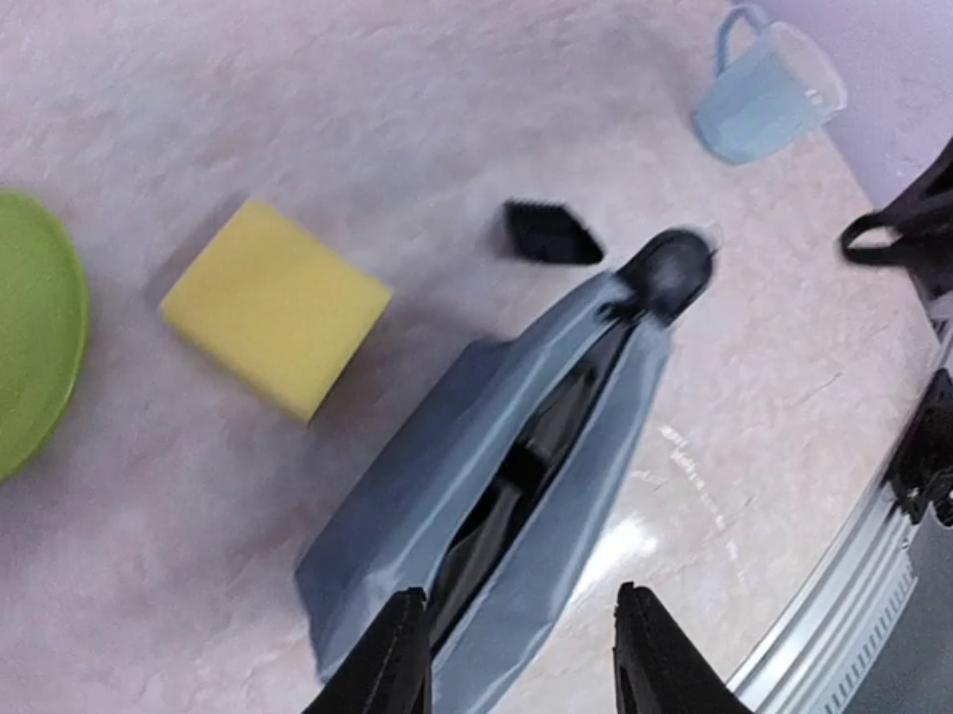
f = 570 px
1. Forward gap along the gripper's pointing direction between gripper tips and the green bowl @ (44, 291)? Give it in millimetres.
132
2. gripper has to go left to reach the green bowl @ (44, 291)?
yes
